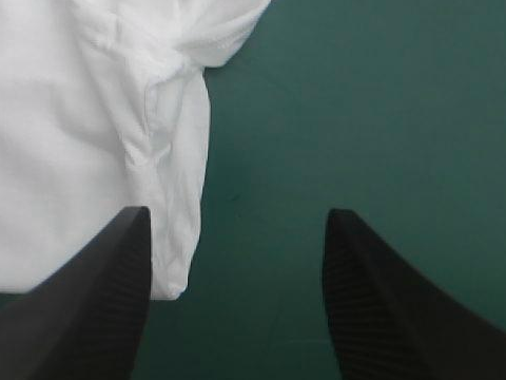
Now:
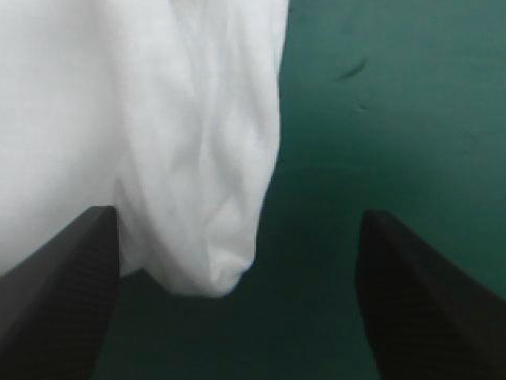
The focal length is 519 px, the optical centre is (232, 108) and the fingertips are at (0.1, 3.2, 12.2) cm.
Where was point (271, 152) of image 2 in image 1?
[196, 235]
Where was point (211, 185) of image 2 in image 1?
[169, 250]
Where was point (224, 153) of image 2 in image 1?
[174, 235]
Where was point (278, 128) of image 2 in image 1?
[200, 224]
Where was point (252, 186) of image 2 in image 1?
[188, 249]
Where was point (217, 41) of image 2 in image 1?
[173, 184]
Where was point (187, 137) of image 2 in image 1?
[162, 226]
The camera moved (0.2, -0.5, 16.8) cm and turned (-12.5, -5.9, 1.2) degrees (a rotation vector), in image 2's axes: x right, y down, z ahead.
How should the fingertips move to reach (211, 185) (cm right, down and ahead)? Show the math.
In image 1: (169, 250)
Lens distortion: small
With the camera's turn undone = (169, 250) rotated by (12.5, 5.9, -1.2) degrees = (226, 133)
Parallax in y = 133 − 185 = -52 px
Pixels from centre = 133 − 108 = 25 px
Depth = (focal length × move down − pixels from centre × move ahead) / parallax = (519 × (-0.5) − 25 × 16.8) / (-52) = (-259.5 − 420) / (-52) = -679.5 / (-52) = 13.1 cm
Right of the camera = (x − centre x) × depth / focal length = (211 − 232) × 13.1 / 519 = -0.5 cm
Down from the camera = (y − centre y) × depth / focal length = (185 − 108) × 13.1 / 519 = 1.9 cm
From the fingertips = (right, down, depth) − fingertips = (-0.5, 1.9, 13.1) − (0.1, 3.2, 12.2) = (-0.6, -1.3, 0.9) cm
Between the fingers? maybe
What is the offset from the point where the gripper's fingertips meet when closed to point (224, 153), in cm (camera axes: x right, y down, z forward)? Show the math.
In image 1: (174, 235)
Lens distortion: small
With the camera's turn undone = (174, 235) rotated by (12.5, 5.9, -1.2) degrees = (230, 119)
Parallax in y = 119 − 153 = -34 px
Pixels from centre = 119 − 108 = 11 px
Depth = (focal length × move down − pixels from centre × move ahead) / parallax = (519 × (-0.5) − 11 × 16.8) / (-34) = (-259.5 − 184.8) / (-34) = -444.3 / (-34) = 13.1 cm
Right of the camera = (x − centre x) × depth / focal length = (224 − 232) × 13.1 / 519 = -0.2 cm
Down from the camera = (y − centre y) × depth / focal length = (153 − 108) × 13.1 / 519 = 1.1 cm
From the fingertips = (right, down, depth) − fingertips = (-0.2, 1.1, 13.1) − (0.1, 3.2, 12.2) = (-0.3, -2.1, 0.9) cm
Between the fingers? no
